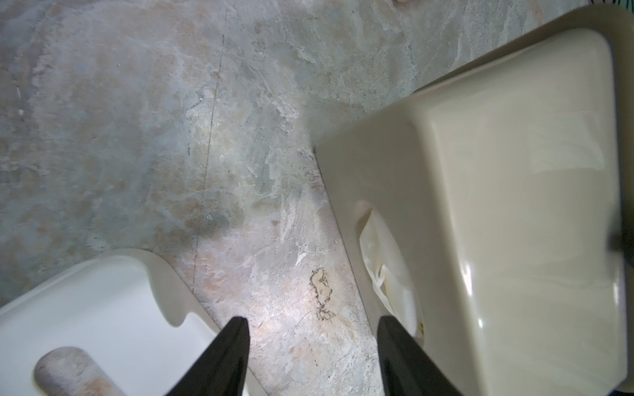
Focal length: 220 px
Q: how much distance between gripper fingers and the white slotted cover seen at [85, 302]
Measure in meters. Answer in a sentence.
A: The white slotted cover seen at [85, 302] is located 0.126 meters from the end effector's fingertips.
